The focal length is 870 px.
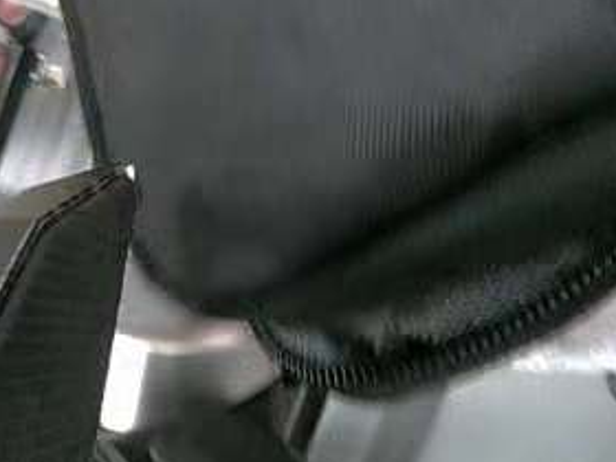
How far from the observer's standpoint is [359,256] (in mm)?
108

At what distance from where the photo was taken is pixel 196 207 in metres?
0.123

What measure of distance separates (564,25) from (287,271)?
0.170 ft

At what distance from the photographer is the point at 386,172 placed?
9.4 centimetres

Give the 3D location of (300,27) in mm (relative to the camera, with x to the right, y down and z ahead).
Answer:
(-1, -24, 102)

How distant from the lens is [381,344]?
116 mm

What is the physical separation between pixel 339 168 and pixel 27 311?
1.51 inches

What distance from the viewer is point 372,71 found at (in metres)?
0.094

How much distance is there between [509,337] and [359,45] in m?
0.039

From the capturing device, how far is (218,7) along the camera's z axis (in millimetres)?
114

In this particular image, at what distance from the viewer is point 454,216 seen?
0.094 metres

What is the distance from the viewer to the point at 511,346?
0.106 meters

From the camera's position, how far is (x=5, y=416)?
72mm

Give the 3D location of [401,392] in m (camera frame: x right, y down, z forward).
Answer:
(0.013, 0.021, 0.118)

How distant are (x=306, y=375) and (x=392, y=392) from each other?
0.053ft

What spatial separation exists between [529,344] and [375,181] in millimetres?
29

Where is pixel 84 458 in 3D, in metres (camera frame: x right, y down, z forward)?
(-0.023, 0.023, 0.094)
